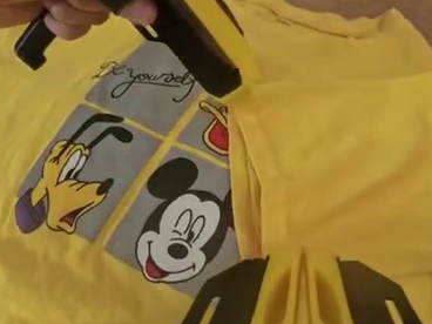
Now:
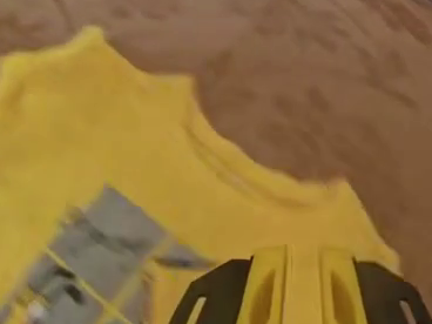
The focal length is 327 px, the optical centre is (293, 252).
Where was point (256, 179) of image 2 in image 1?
[304, 18]
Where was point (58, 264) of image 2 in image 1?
[96, 111]
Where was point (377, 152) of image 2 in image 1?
[413, 2]
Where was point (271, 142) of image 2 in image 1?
out of view
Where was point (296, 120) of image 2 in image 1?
out of view
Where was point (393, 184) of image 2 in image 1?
out of view
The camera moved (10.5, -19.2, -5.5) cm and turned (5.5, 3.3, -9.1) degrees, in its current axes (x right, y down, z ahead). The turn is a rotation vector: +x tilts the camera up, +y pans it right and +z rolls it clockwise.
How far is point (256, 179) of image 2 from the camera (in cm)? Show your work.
Match in image 1: (304, 18)
Lens distortion: too large to triangulate
Depth ≈ 52.1 cm
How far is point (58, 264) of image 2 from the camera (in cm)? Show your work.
Match in image 1: (96, 111)
Lens distortion: too large to triangulate
Depth ≈ 39.7 cm
